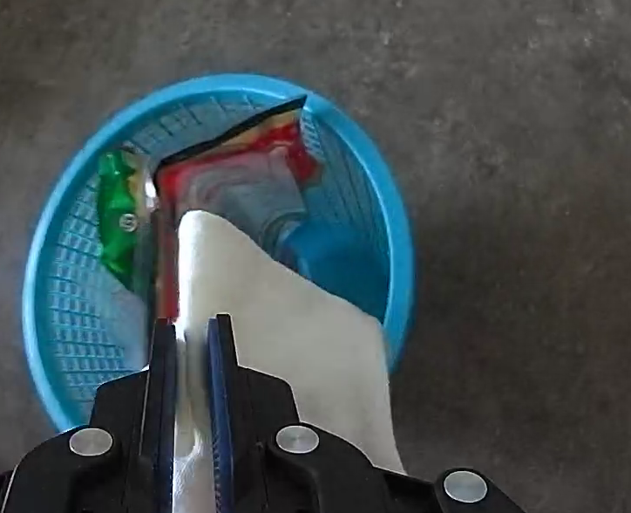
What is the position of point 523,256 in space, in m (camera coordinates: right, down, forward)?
(0.183, 0.004, 0.441)

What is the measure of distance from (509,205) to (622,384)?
0.618 feet

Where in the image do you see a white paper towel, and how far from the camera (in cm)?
(268, 314), 13.9 cm

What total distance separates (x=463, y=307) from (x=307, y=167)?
213 millimetres

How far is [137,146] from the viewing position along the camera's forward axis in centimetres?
33.6

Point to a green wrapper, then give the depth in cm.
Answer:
(120,209), 26.4 cm

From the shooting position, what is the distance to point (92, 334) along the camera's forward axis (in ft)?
1.147

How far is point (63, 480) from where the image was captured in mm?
65

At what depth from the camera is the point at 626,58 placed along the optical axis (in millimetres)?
443

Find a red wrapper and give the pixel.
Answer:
(242, 166)

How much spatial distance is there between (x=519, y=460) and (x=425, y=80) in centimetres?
35.9

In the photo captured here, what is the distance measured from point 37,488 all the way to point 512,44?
54.1cm

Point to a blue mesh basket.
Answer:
(390, 209)

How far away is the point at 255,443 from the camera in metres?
0.083

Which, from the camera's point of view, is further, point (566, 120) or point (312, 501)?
point (566, 120)

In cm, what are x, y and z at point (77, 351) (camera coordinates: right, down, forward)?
(-15.9, 6.8, 33.2)

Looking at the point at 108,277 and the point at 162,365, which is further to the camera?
the point at 108,277

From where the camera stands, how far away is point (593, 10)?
18.19 inches

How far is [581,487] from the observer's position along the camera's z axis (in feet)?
1.244

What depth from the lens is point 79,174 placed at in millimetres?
327

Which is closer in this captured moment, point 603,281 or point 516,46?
point 603,281
